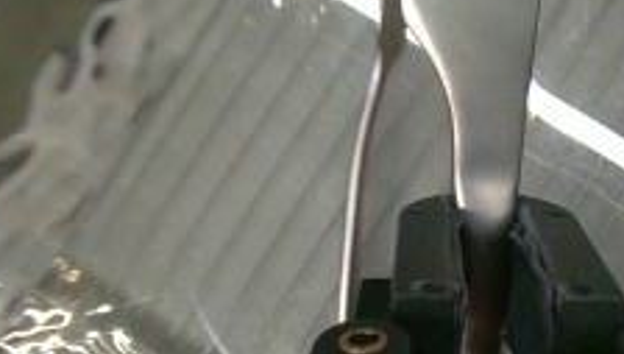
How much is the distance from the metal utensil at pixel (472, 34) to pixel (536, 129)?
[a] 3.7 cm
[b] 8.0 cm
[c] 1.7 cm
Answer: [b] 8.0 cm
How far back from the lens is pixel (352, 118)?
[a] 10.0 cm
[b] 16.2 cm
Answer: [b] 16.2 cm
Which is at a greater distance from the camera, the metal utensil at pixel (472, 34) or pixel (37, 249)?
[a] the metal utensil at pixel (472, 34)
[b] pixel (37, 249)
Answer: [b] pixel (37, 249)
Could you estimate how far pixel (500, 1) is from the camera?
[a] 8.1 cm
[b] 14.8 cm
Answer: [a] 8.1 cm
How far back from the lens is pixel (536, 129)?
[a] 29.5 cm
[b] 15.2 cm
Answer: [b] 15.2 cm
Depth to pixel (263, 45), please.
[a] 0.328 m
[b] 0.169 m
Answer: [b] 0.169 m
